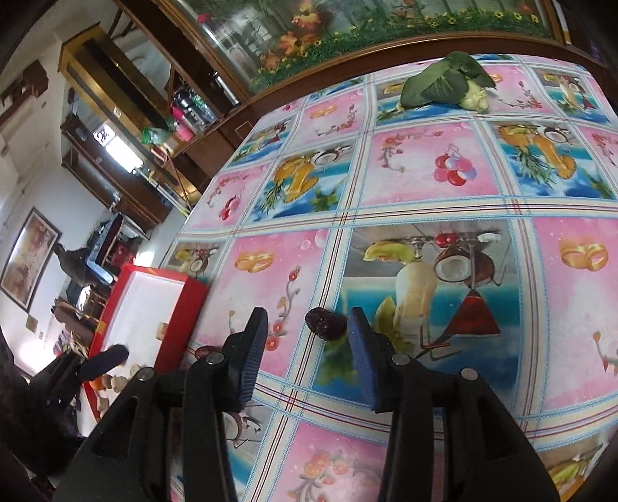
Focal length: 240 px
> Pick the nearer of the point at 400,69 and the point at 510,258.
Looks like the point at 510,258.
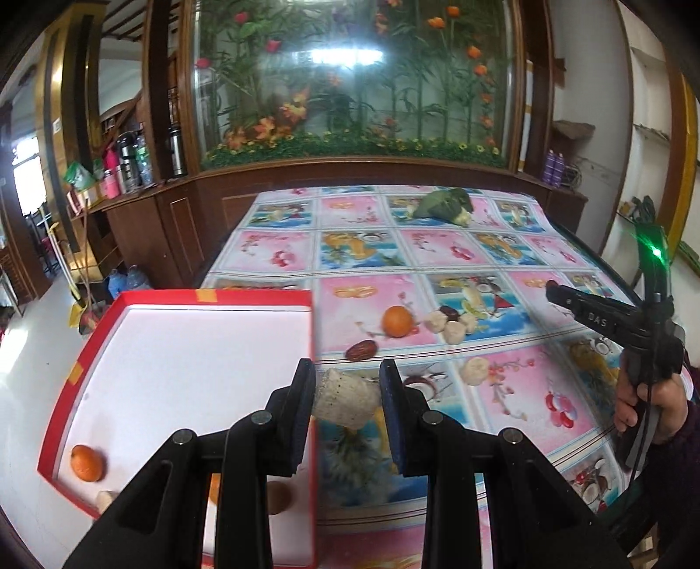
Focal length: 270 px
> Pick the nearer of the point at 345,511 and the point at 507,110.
Looks like the point at 345,511.
